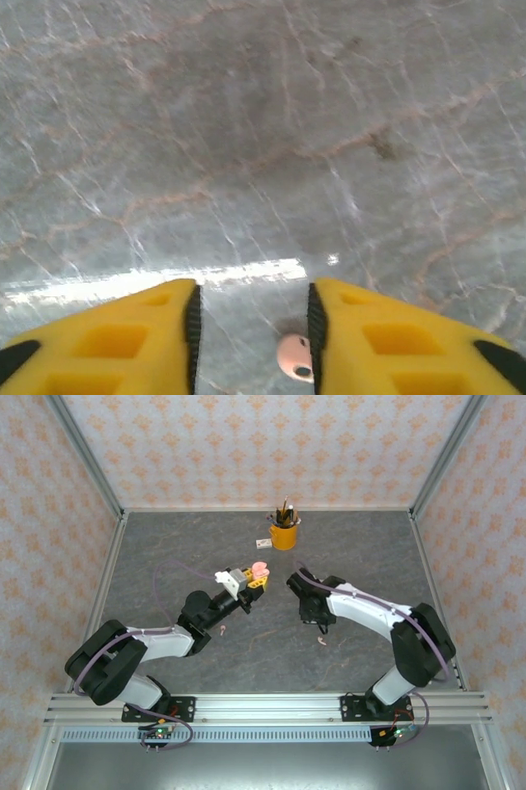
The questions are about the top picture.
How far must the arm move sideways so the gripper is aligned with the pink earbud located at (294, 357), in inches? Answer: 0.5 inches to the right.
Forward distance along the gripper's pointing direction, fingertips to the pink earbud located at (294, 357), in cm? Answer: Around 2.7 centimetres.
